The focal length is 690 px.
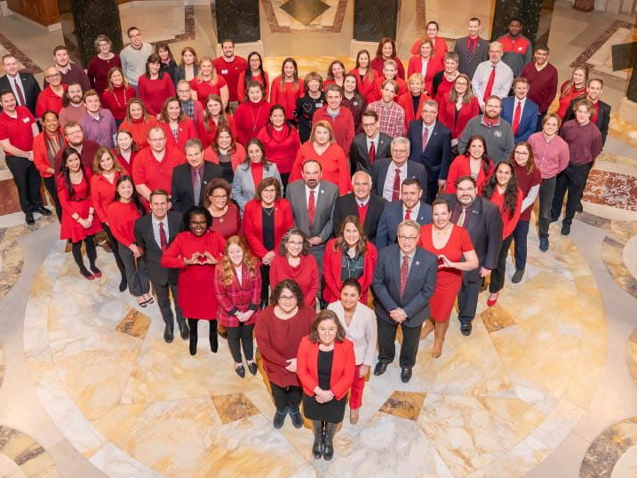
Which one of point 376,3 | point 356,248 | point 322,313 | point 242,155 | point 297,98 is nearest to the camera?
point 322,313

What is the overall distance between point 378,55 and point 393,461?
483cm

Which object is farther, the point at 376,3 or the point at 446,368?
the point at 376,3

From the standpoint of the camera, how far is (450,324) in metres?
6.40

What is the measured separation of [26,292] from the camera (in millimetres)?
6849

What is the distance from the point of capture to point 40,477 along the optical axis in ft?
16.6

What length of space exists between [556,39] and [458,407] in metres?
9.03

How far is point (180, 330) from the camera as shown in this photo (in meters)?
6.25

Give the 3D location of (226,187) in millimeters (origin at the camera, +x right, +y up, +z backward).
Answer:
(-744, 423, -5622)

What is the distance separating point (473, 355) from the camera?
607cm

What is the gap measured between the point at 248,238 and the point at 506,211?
2.20 meters

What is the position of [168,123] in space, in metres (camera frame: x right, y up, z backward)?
(-1.49, 1.14, -6.85)

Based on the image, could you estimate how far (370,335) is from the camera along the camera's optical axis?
4863 mm

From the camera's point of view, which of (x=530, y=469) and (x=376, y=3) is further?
(x=376, y=3)

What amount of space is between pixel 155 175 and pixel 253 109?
1.37 m

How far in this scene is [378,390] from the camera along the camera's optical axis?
18.8 feet

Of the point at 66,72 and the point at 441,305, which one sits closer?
the point at 441,305

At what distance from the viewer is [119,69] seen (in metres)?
7.61

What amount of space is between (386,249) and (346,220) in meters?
0.37

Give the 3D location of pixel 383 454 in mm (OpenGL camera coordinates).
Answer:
(483, -1608, -5195)

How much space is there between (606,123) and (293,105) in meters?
3.30

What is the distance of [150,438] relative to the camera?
5.32 meters

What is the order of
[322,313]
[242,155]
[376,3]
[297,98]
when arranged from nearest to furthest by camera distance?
1. [322,313]
2. [242,155]
3. [297,98]
4. [376,3]
